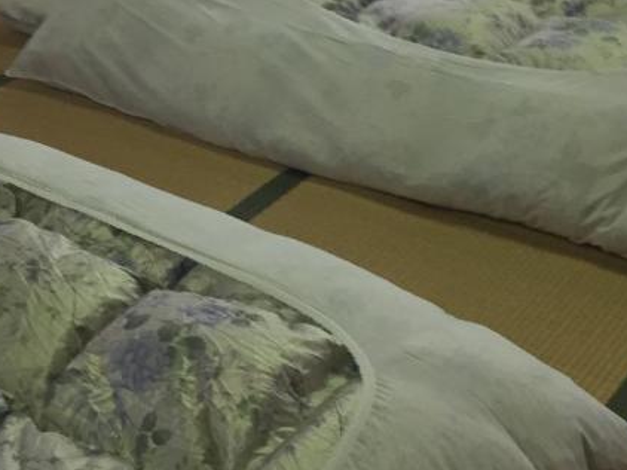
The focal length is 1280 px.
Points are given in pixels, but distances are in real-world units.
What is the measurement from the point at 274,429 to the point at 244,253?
379 mm

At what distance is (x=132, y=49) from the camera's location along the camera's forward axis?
113 inches

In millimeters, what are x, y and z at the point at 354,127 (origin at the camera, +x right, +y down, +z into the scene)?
(82, -217, 2594)

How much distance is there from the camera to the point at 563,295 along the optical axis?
2.30m

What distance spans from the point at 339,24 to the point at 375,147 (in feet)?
1.15

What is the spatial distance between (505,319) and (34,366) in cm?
89

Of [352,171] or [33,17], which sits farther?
[33,17]

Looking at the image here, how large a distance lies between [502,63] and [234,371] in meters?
1.20

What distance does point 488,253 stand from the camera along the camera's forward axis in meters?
2.42

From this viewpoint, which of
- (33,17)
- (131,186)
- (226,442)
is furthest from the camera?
(33,17)

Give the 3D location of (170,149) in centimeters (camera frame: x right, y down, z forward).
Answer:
(-31, -18, 277)

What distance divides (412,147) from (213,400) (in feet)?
3.40

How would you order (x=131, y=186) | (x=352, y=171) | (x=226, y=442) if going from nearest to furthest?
(x=226, y=442), (x=131, y=186), (x=352, y=171)

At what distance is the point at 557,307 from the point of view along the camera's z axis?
227 centimetres

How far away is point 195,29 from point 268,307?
1.19 metres

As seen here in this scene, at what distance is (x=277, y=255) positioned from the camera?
1.92m

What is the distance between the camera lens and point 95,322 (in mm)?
1790

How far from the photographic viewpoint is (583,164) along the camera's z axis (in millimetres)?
2403

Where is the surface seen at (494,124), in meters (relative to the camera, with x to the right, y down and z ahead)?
(0.35, -0.21, 2.49)

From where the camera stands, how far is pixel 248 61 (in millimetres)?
2754

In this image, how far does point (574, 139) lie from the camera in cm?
242
